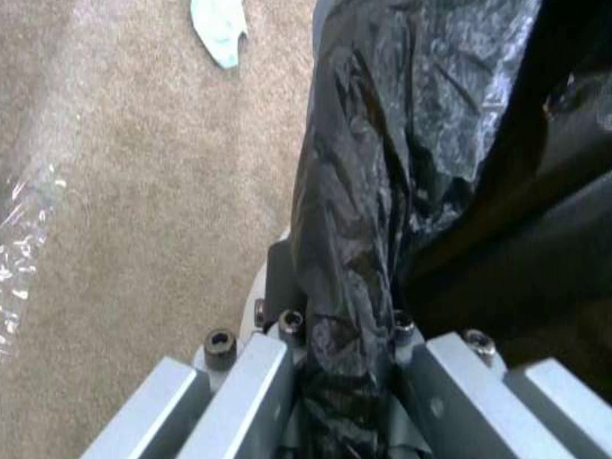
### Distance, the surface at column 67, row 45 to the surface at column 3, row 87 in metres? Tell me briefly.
roughly 0.070 m

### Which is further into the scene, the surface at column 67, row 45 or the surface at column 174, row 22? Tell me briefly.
the surface at column 174, row 22

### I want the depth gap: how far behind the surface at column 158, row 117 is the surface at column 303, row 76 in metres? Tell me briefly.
0.138 m farther.

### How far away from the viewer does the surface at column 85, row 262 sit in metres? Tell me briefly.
Somewhere near 0.323 m.

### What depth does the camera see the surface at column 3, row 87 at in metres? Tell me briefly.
Estimated at 0.327 m.

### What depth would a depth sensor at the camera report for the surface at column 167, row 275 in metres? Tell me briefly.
I'd estimate 0.359 m.

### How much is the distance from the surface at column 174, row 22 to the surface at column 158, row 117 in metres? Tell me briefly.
I'd say 0.110 m.

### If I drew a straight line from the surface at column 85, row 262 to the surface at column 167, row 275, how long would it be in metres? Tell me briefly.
approx 0.074 m

